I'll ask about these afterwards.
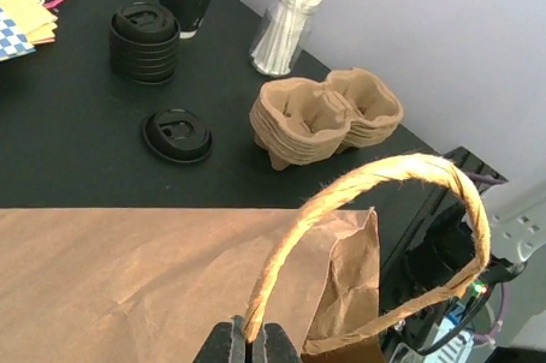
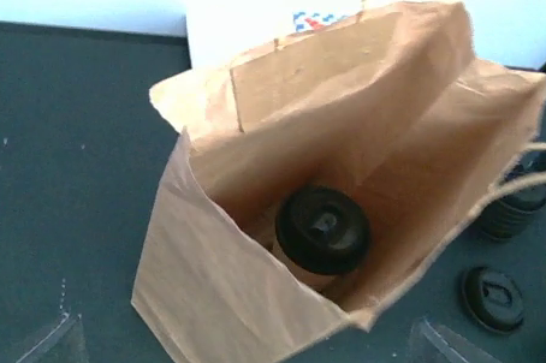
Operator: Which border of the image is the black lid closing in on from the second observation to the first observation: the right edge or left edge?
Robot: Left edge
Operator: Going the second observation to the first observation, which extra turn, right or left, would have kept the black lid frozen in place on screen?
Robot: Left
